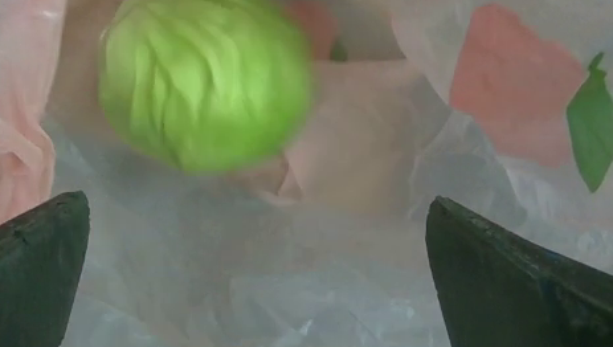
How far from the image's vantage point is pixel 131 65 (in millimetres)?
227

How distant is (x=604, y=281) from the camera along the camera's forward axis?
9.5 cm

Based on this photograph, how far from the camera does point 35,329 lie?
0.113 m

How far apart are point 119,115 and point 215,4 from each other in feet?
0.204

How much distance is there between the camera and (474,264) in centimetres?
12.0

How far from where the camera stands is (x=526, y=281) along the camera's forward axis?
9.7cm

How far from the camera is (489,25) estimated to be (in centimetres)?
17.9

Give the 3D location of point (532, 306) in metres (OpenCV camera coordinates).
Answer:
(0.036, 0.021, 0.095)

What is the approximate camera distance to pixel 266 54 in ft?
0.758

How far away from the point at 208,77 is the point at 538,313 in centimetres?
16.1

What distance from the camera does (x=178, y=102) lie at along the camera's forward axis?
22.5 centimetres

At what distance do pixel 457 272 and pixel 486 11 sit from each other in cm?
8.7

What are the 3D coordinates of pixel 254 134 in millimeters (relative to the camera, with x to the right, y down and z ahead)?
(-22, -16, 238)

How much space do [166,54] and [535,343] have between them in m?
0.174

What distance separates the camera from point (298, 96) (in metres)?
0.245

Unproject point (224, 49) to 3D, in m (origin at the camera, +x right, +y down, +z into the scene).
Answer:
(-0.033, -0.049, 0.223)
